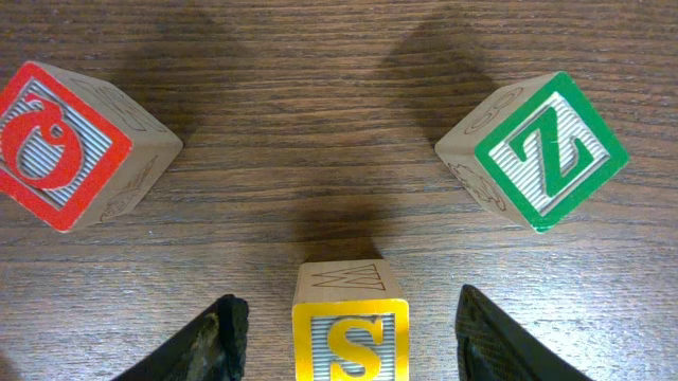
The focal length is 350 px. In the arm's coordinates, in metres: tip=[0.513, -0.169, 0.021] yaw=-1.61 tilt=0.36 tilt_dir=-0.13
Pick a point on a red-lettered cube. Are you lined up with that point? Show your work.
Red-lettered cube: at (90, 149)
Going straight down, the gripper lands at: (336, 313)
Error right in the picture ≈ -0.060 m
Error up in the picture ≈ 0.045 m
Picture right, in the arm's axes = (cos(yaw), sin(yaw)) = (cos(-1.61), sin(-1.61)) = (-0.039, -0.999)
Picture up, in the arm's axes = (-sin(yaw), cos(yaw)) = (0.999, -0.039)
Move = error right × picture right + error up × picture up = -0.060 × (-0.039, -0.999) + 0.045 × (0.999, -0.039) = (0.047, 0.058) m
Goal = tip + move = (0.513, -0.169) + (0.047, 0.058) = (0.560, -0.111) m
Distance to move = √(0.047² + 0.058²) = 0.075 m
Lined up (within 0.02 m)? 0.075 ≥ 0.02, so no
